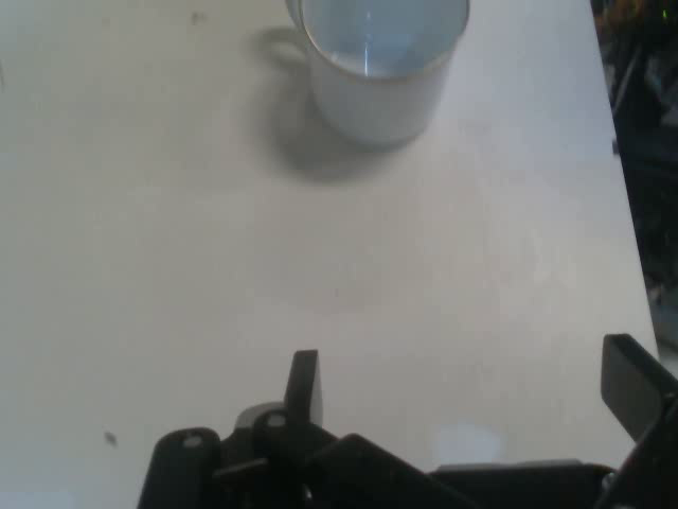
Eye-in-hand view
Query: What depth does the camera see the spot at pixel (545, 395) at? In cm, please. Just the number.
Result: 41.1
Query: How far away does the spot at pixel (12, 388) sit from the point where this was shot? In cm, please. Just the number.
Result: 41.5
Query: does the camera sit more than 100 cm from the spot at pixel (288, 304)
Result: no
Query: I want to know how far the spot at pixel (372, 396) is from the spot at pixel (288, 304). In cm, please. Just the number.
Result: 8.2
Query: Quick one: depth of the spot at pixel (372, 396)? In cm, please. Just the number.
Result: 41.1
